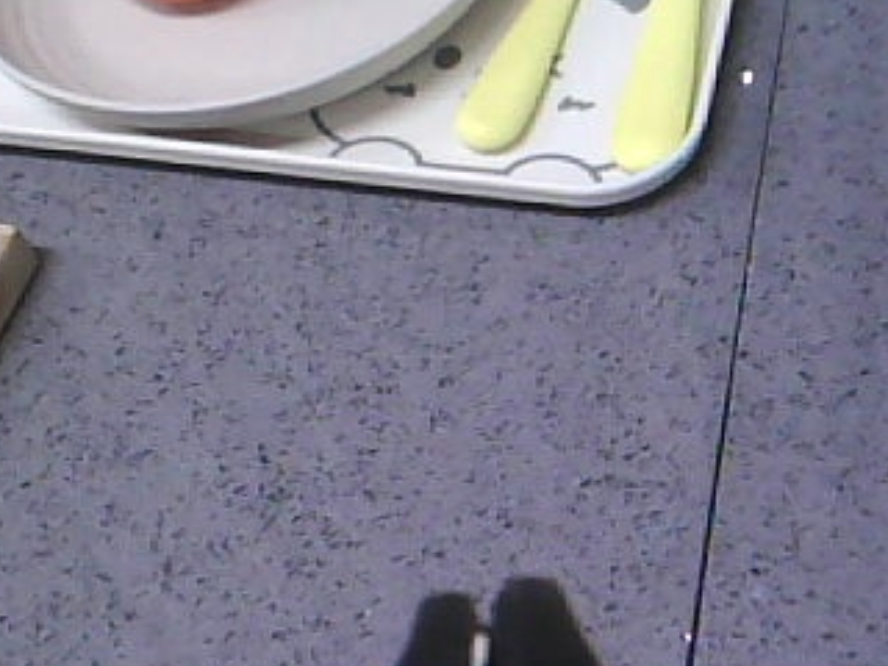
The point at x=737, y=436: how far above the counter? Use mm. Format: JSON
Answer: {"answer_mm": 0}
